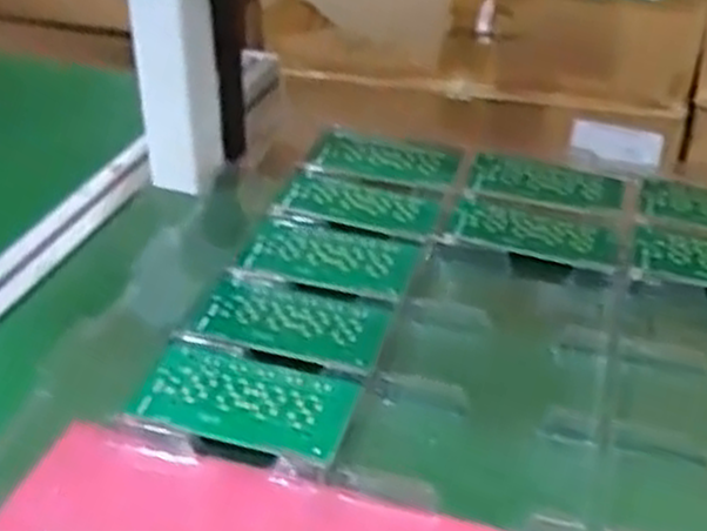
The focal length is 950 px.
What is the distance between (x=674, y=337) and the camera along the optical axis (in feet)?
1.744

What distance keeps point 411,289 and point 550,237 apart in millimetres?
107

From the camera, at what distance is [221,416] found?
0.470 m

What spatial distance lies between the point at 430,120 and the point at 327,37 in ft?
0.518

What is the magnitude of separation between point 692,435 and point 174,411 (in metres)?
0.256

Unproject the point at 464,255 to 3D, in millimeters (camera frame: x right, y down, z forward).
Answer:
(69, -6, 593)

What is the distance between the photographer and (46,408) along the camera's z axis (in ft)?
1.607

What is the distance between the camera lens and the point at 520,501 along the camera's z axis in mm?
436

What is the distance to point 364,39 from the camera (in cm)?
111.5

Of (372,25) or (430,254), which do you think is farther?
(372,25)

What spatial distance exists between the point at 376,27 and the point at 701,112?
382 millimetres

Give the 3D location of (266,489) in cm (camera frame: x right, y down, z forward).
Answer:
(-4.0, 10.2, 43.5)

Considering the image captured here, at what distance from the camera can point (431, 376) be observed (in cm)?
50.0

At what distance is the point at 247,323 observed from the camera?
528 mm

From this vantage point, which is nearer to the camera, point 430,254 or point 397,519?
point 397,519

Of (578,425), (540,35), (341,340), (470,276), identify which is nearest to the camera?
(578,425)

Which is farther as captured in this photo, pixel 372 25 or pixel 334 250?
pixel 372 25

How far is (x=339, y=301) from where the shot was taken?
0.553 meters

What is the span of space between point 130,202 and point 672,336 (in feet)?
1.192

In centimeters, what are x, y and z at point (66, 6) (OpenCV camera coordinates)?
(-38.5, -34.7, 126.4)

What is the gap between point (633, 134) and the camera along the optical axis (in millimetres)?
1104

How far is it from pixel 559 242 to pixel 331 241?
0.476ft

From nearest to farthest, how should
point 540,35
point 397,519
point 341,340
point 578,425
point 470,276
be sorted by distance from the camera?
point 397,519 → point 578,425 → point 341,340 → point 470,276 → point 540,35
